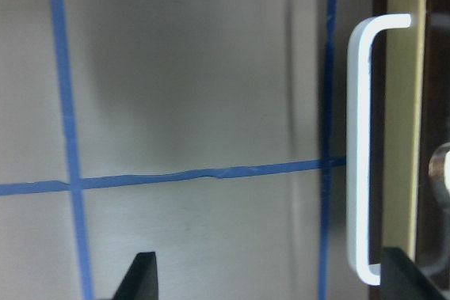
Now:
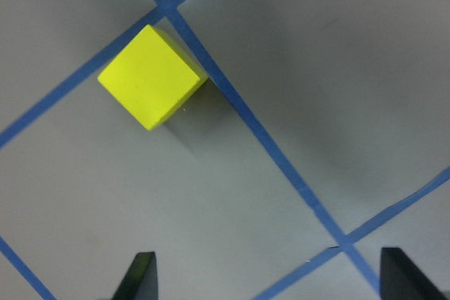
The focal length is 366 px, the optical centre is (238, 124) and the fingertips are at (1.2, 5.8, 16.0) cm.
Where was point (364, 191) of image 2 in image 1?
[121, 152]
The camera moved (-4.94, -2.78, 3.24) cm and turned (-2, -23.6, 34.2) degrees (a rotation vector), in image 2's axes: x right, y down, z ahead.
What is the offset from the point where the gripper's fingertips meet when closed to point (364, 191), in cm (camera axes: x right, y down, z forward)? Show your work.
In image 1: (121, 152)
Lens distortion: small
With the camera's turn undone = (121, 152) rotated by (2, 23.6, -34.2) degrees = (298, 154)
Disparity in x = 298 - 364 = -66 px
Pixels from centre = 298 - 238 = 60 px
Depth = (focal length * move right - pixels from centre * move ahead) / disparity = (366 * (-4.94) - 60 * 3.24) / (-66) = (-1808.04 - 194.4) / (-66) = -2002.44 / (-66) = 30.3 cm
Right of the camera = (x - centre x) * depth / focal length = (364 - 238) * 30.3 / 366 = 10.4 cm
Down from the camera = (y - centre y) * depth / focal length = (191 - 124) * 30.3 / 366 = 5.5 cm
Offset = (right, down, depth) - fingertips = (10.4, 5.5, 30.3) - (1.2, 5.8, 16.0) = (9.2, -0.3, 14.3) cm
If I closed now, would that point be between the fingertips? no
